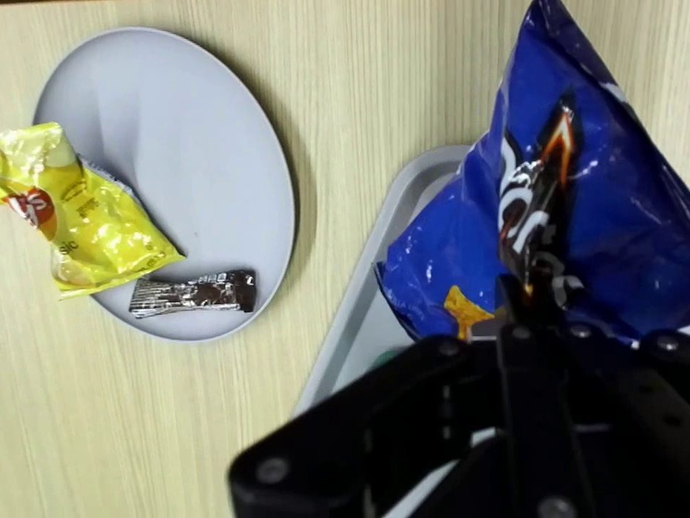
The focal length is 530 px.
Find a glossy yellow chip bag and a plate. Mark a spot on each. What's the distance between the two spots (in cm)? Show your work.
Glossy yellow chip bag: at (29, 175), depth ≈ 41.3 cm
Plate: at (160, 116), depth ≈ 43.6 cm
Gap across the image ≈ 10.5 cm
Depth gap = 43.6 - 41.3 = 2.3 cm
Total distance = √(gap across the image² + depth gap²) = √(10.5² + 2.3²) = 10.7 cm
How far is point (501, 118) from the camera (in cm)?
15.7
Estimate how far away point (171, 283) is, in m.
0.47
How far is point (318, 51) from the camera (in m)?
0.39
